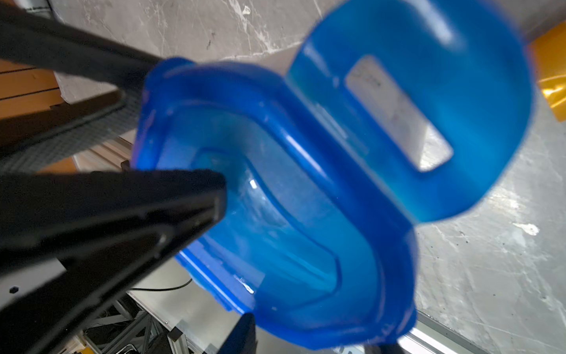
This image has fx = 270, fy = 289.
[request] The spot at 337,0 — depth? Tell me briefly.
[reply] Close to 6.6 inches.
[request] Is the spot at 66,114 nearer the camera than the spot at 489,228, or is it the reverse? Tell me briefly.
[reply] The spot at 66,114 is in front.
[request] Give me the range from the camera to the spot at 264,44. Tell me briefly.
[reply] That's 8.4 inches.
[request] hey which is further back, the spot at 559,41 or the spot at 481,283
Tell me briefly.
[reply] The spot at 481,283 is more distant.
